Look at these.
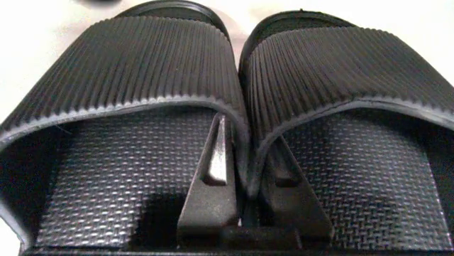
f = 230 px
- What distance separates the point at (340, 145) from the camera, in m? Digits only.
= 0.131
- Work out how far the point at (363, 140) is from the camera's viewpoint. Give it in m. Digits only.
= 0.131
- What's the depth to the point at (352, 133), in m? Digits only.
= 0.132
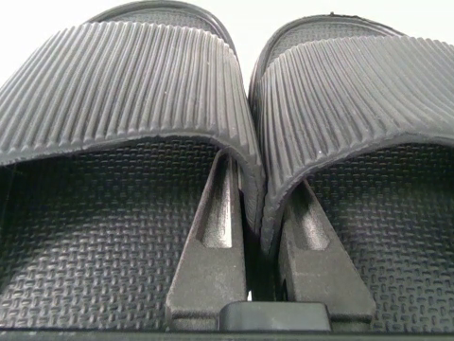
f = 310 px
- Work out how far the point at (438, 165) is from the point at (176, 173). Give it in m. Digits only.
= 0.094
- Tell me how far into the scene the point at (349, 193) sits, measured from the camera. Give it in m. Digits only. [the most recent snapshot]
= 0.105
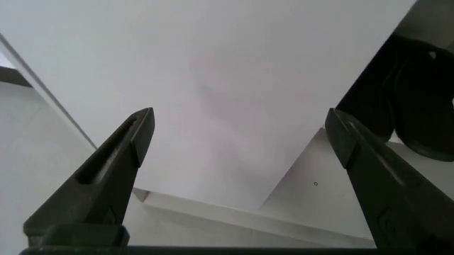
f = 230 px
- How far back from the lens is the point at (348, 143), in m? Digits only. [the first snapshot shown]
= 0.131
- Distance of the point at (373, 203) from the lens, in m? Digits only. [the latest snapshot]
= 0.086
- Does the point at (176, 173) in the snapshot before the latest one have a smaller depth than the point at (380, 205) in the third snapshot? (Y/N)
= N.
